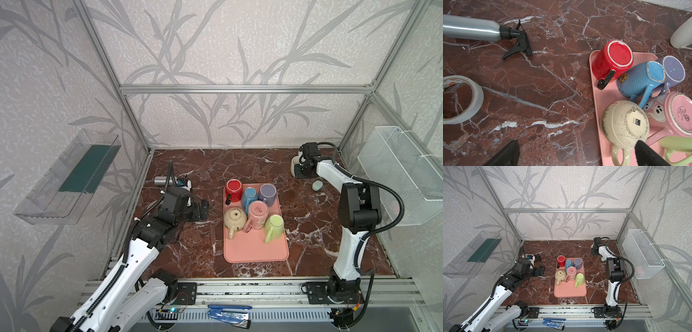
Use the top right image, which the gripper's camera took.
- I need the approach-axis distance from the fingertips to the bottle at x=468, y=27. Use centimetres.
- 23.2 centimetres
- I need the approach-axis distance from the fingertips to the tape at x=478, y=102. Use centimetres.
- 14.2 centimetres
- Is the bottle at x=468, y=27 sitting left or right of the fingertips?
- Left
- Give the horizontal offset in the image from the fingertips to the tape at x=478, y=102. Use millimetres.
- Left 212 millimetres
